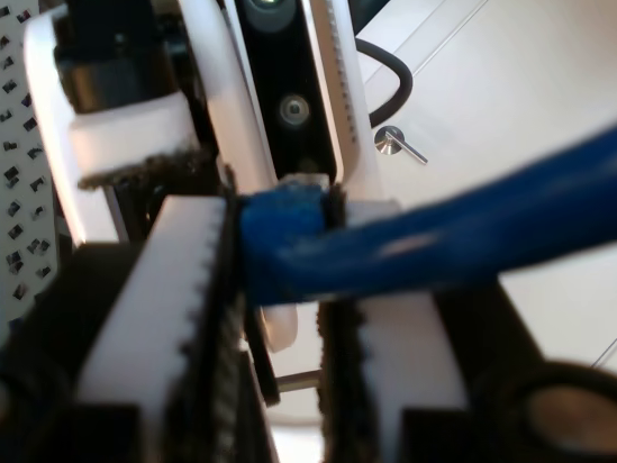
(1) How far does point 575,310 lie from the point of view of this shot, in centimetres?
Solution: 133.1 centimetres.
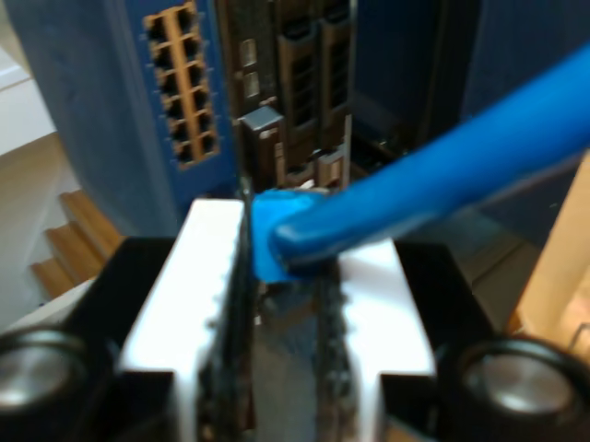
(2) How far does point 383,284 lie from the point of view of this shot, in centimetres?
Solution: 8.1 centimetres.
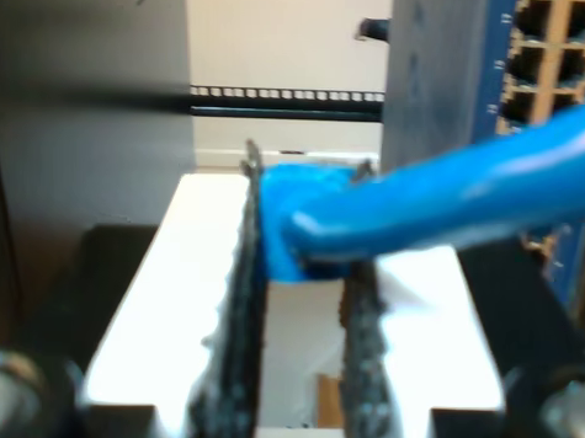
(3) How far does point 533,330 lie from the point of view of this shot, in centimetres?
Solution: 7.5 centimetres.
